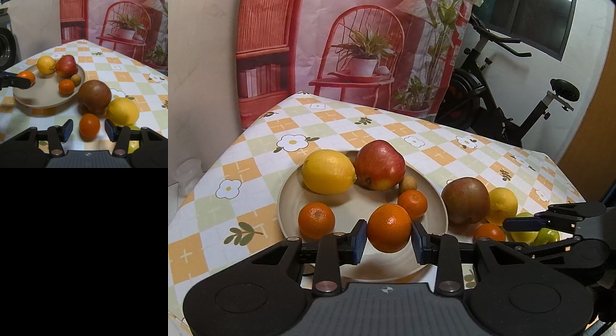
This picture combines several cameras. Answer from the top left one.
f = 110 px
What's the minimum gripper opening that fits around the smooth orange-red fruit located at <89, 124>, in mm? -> I'd say 30 mm.
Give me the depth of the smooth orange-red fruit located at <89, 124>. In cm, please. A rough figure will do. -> Roughly 14 cm from the viewpoint.
